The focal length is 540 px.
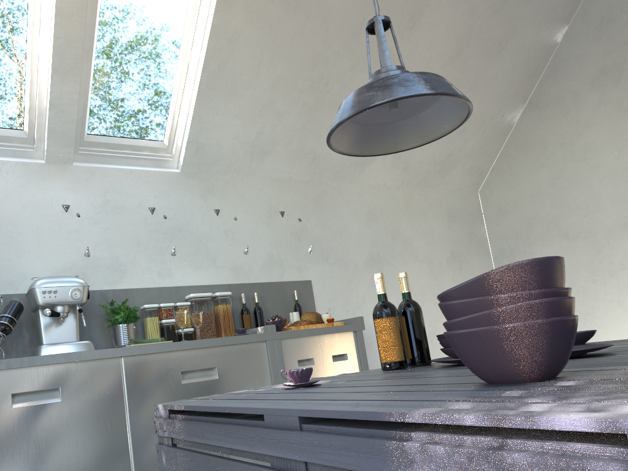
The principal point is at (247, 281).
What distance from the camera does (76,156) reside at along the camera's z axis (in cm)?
376

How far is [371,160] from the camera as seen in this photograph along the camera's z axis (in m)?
4.85

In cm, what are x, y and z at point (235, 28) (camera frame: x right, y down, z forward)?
(-6, -170, 361)

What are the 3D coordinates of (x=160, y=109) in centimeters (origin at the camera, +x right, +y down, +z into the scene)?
(-62, -125, 391)

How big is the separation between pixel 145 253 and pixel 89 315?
23.6 inches

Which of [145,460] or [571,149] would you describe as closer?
[145,460]

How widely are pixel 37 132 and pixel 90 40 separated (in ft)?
2.25

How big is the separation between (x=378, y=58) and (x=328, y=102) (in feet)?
1.68

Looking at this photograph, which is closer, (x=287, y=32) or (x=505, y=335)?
(x=505, y=335)

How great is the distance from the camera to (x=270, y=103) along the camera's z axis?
406cm

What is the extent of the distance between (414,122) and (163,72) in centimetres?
247

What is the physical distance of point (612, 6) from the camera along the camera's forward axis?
4575 millimetres

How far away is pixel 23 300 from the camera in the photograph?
3.36m

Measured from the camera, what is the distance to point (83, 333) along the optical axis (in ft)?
11.5

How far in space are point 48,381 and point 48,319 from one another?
0.49m

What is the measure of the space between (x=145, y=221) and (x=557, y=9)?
13.4 feet

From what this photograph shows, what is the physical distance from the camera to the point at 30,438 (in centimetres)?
275

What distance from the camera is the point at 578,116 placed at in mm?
4865

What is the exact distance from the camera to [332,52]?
403 cm

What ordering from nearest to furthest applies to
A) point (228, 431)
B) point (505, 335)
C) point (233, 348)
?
point (505, 335)
point (228, 431)
point (233, 348)

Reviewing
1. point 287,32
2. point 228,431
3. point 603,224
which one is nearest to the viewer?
point 228,431

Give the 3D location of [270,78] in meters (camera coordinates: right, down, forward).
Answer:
(0.19, -1.49, 3.94)

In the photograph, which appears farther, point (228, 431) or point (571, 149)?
point (571, 149)
